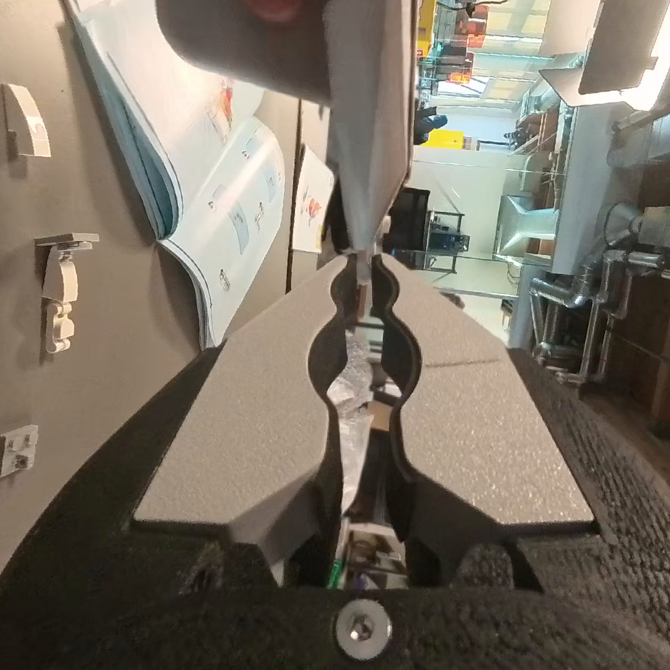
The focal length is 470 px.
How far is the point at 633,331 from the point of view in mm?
4536

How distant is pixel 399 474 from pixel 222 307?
30.4 cm

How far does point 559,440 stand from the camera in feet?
0.247

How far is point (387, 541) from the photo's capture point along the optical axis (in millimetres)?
4282

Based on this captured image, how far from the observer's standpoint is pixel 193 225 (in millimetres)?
306

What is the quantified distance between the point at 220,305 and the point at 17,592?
30.0 cm

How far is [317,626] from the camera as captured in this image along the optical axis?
0.174ft

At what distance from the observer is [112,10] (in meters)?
0.209

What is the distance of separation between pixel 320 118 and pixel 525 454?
0.643 meters

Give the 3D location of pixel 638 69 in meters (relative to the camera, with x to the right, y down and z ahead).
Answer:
(0.350, -0.305, 0.499)

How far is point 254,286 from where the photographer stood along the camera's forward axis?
469 millimetres

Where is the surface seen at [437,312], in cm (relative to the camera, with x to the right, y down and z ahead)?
(2.4, -0.5, 10.5)

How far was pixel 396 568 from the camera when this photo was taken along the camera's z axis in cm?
386.9

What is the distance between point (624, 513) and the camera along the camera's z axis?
65 mm

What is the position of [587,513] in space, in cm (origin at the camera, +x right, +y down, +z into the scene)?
(3.5, 2.4, 6.5)
